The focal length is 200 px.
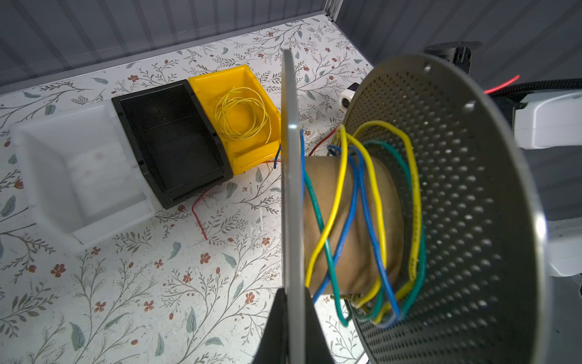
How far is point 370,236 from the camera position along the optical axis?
3.67 inches

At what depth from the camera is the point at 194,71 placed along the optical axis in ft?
1.575

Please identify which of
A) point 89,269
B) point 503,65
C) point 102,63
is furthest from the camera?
point 503,65

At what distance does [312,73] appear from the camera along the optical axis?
0.566m

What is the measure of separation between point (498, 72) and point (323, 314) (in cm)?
63.9

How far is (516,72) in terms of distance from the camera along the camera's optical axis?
45.7 centimetres

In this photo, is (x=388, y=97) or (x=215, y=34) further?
(x=215, y=34)

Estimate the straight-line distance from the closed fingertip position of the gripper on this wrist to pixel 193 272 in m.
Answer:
0.296

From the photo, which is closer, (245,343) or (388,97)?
(388,97)

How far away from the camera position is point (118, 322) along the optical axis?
288mm

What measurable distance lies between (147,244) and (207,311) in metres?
0.139

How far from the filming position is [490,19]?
1.487ft

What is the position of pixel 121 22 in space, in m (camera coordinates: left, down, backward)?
(0.355, -0.313, -0.426)

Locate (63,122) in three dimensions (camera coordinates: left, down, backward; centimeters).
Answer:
(34.0, -8.4, -30.4)

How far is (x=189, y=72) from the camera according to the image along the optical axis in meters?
0.476

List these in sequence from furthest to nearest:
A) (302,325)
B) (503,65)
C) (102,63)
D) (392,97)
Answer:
(503,65) > (102,63) > (392,97) > (302,325)

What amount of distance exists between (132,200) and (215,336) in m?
0.247

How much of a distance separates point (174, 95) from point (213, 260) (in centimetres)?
28.5

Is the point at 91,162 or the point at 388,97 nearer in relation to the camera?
the point at 388,97

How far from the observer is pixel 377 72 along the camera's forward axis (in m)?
0.126

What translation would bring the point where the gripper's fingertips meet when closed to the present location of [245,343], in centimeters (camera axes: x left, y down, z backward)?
(6.8, 17.8, -21.7)

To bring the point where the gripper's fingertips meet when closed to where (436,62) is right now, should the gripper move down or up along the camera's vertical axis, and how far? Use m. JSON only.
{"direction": "up", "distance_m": 0.097}

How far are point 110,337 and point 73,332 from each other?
4.6 cm

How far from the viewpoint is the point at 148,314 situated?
0.978ft

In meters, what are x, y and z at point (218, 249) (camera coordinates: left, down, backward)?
(0.125, 0.108, -0.351)

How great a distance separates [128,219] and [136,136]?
0.124 m

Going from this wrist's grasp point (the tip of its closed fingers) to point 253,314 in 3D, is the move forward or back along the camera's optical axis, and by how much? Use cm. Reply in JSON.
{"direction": "forward", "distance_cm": 23.2}
